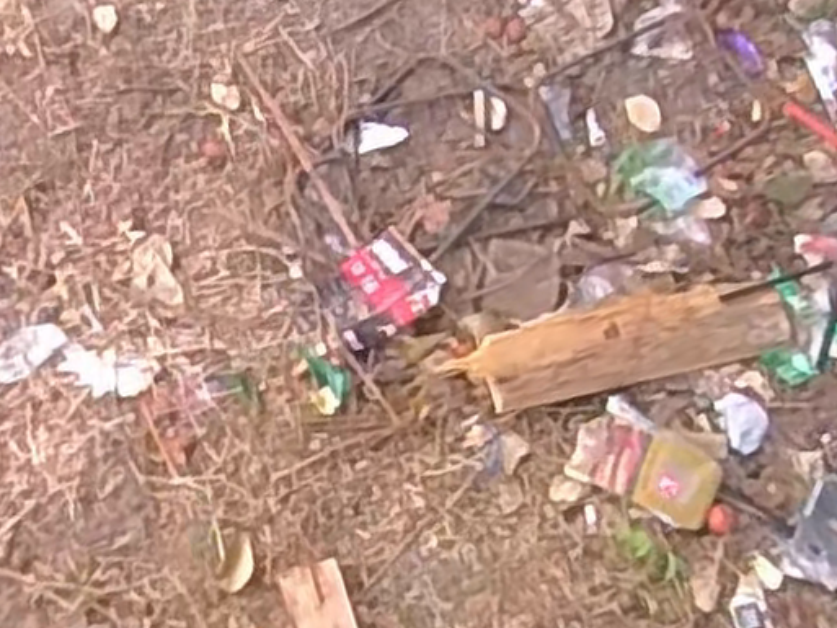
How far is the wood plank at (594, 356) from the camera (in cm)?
88.0
